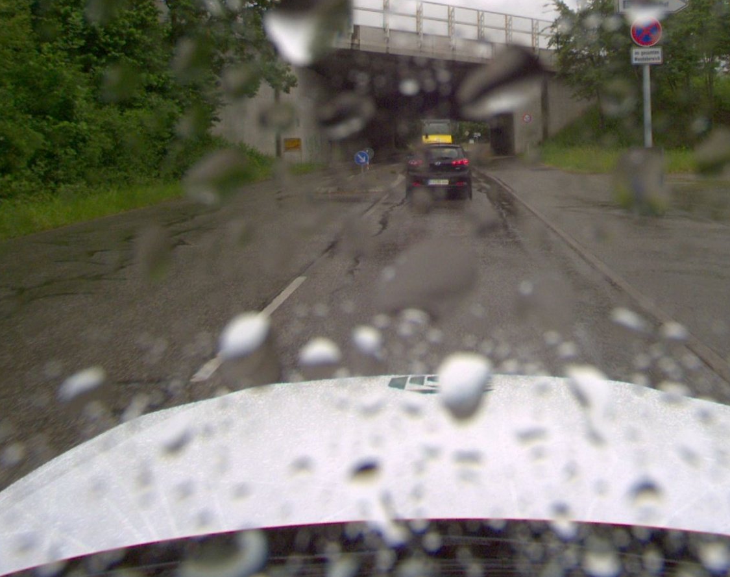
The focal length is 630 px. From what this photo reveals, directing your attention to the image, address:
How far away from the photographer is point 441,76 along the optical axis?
46.7 metres

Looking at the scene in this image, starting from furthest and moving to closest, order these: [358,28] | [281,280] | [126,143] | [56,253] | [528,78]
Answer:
[528,78] > [358,28] > [126,143] > [56,253] > [281,280]

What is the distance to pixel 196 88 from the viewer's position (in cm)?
2200

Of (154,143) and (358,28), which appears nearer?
(154,143)

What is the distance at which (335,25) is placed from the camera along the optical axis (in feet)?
122

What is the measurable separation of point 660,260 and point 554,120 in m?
42.5

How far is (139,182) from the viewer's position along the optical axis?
17.8 metres

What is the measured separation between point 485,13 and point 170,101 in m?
28.0

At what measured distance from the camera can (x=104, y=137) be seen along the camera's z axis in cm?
1664

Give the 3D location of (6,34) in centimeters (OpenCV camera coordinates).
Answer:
(-664, -468, 1172)

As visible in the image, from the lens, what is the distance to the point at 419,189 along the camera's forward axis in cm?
1549

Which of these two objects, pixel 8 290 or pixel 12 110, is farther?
pixel 12 110

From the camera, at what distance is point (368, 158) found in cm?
1917

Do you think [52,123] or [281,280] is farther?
[52,123]

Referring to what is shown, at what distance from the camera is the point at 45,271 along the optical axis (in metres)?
8.33

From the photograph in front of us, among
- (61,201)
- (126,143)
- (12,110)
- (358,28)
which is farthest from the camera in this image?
(358,28)

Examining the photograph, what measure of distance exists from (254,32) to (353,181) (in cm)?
1388

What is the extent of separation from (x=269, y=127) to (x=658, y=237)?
28278mm

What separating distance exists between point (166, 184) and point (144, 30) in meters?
5.13

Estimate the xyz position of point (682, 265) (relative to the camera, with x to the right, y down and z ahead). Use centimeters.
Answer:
(363, -23, 698)

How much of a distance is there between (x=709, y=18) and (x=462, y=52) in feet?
53.7

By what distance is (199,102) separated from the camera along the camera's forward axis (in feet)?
72.2

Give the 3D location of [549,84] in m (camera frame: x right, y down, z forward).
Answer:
(14.33, -15.40, 45.66)
